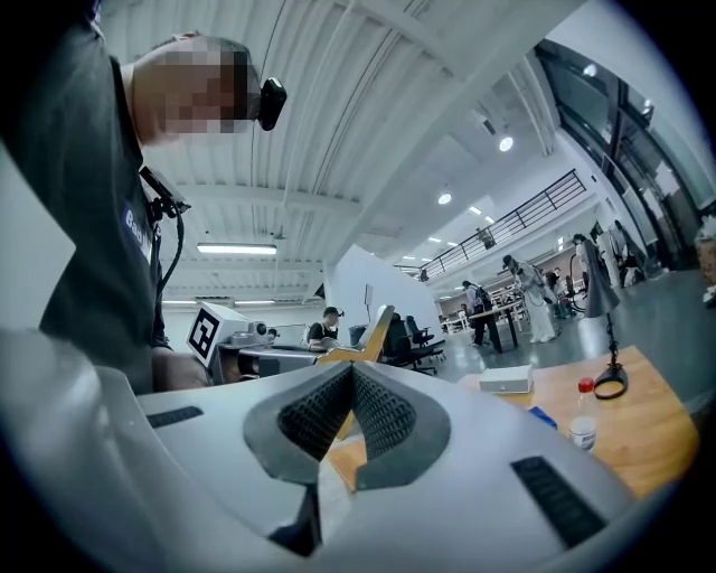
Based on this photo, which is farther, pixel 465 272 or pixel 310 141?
pixel 465 272

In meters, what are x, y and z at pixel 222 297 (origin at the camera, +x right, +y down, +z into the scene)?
(-3.720, 0.409, 3.898)

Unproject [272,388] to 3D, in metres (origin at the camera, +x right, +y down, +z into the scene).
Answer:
(-0.041, 0.051, 0.068)

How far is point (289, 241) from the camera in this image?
2769 mm

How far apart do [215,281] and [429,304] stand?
5.518 metres

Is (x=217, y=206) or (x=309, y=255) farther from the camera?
(x=309, y=255)

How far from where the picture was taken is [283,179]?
164.5 centimetres

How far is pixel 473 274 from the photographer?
4.451m

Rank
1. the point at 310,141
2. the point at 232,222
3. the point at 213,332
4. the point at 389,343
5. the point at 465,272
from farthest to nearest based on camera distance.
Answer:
1. the point at 465,272
2. the point at 389,343
3. the point at 232,222
4. the point at 310,141
5. the point at 213,332

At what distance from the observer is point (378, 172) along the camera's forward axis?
1756mm

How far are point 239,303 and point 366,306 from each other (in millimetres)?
3432

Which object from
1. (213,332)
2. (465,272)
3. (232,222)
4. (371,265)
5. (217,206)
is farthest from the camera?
(465,272)

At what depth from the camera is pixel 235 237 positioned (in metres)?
2.326

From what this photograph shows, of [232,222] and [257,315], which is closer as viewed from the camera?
[232,222]

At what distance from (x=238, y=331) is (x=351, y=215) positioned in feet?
7.251

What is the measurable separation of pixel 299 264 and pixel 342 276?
983 mm

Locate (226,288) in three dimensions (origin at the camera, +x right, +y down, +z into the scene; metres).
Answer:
(-3.485, 0.159, 3.830)

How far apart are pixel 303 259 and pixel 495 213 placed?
5.599m

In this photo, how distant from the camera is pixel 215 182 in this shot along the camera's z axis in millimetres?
1381

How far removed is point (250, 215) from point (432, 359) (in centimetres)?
396.3

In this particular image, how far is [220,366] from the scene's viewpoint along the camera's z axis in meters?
0.152

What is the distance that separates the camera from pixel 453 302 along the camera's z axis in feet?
14.558

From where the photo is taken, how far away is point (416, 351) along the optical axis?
249.5 cm
